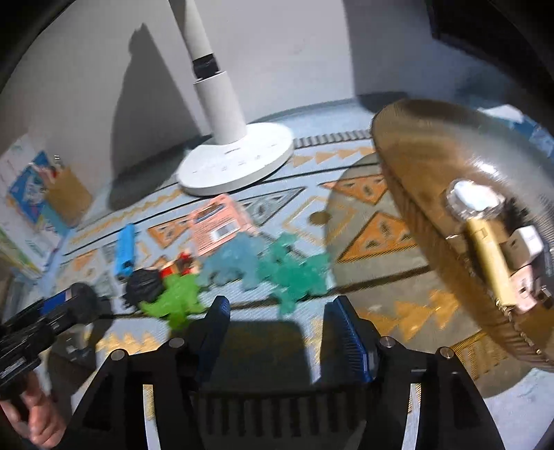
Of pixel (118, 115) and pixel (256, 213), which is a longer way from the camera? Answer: Probably pixel (118, 115).
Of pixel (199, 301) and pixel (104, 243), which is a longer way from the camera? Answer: Probably pixel (104, 243).
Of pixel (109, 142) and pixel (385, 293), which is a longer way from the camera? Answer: Probably pixel (109, 142).
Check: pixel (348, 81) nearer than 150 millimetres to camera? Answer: No
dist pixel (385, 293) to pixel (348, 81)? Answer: Best guess: 327 millimetres.
